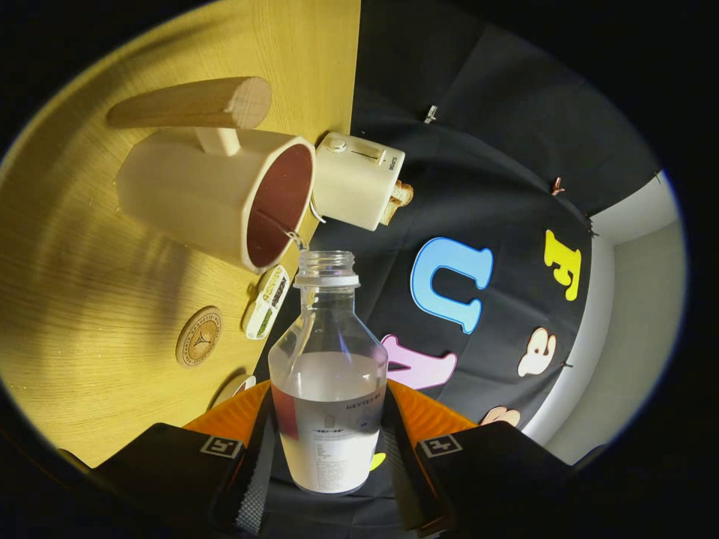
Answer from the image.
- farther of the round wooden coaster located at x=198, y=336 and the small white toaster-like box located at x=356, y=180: The small white toaster-like box.
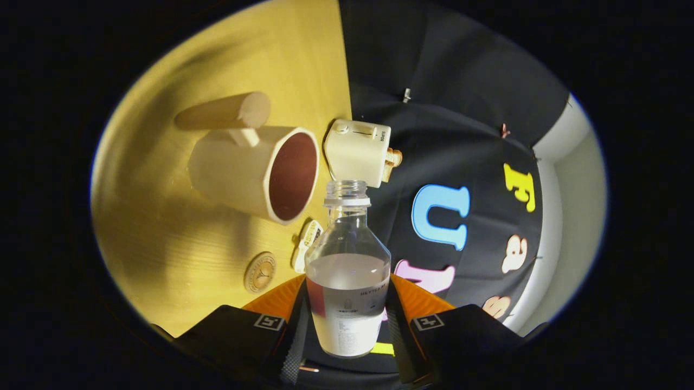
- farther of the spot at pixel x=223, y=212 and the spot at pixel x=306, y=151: The spot at pixel x=223, y=212.
